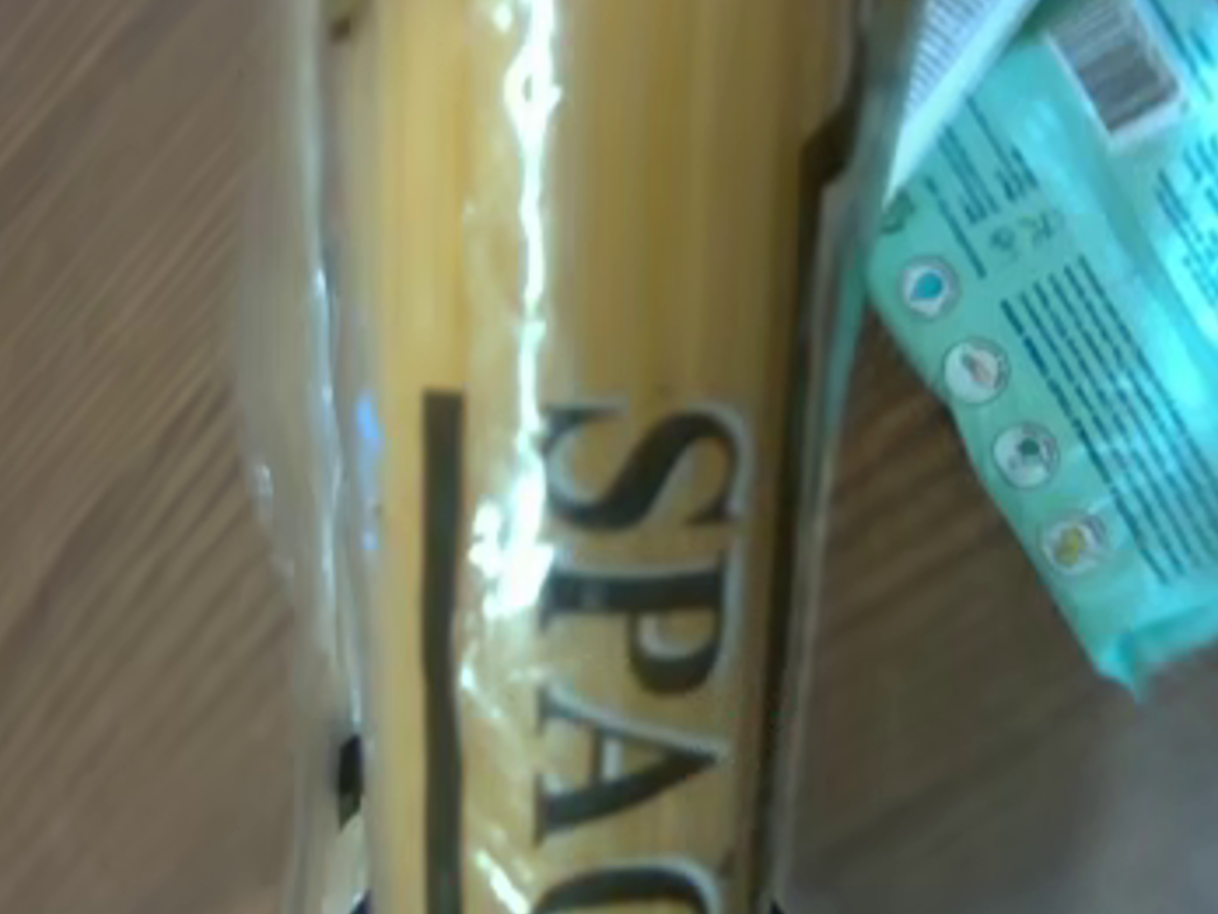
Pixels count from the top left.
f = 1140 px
Query: If you had to point to where the printed barcode is, would you point left or right of centre?
Result: right
Query: Taking x to grow rightward, would the offset dx = x_centre - x_object for the printed barcode be positive or negative?
Result: negative
